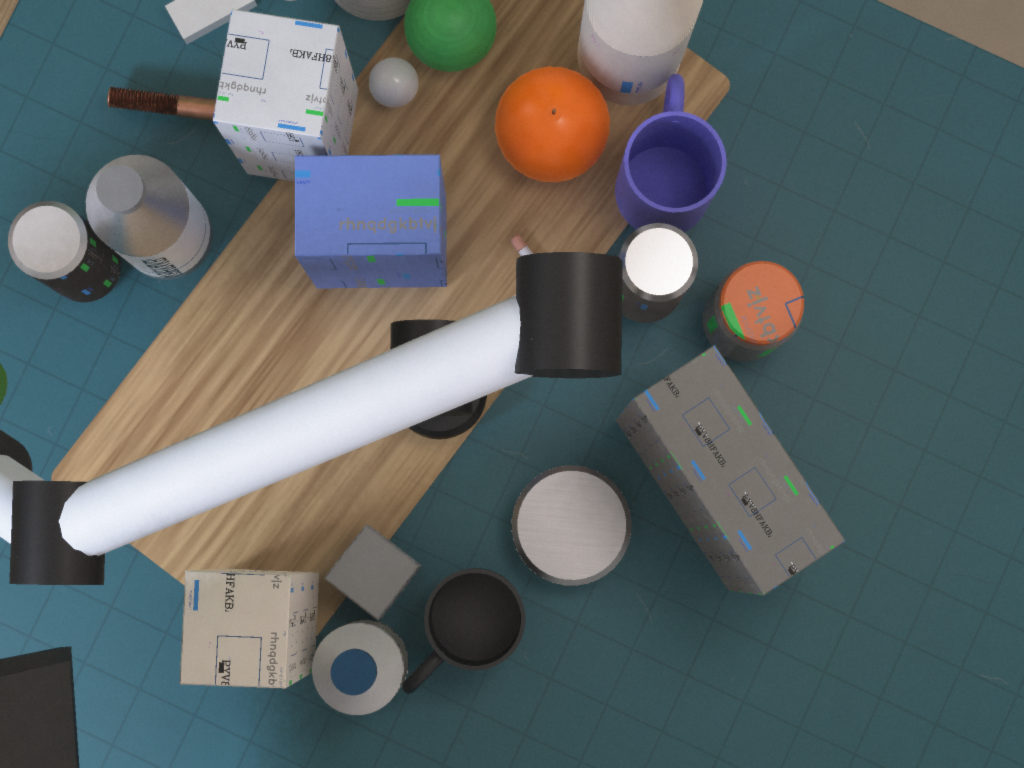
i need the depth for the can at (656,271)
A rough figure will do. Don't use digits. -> One hundred thirty-nine centimetres.
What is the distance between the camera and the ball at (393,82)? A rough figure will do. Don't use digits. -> One hundred fifty centimetres.
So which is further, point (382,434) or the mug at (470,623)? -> The mug at (470,623).
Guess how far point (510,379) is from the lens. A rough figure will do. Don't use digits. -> One hundred four centimetres.
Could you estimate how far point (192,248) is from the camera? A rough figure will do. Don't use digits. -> One hundred forty-seven centimetres.
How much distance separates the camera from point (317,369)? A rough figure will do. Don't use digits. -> One hundred fifty-two centimetres.
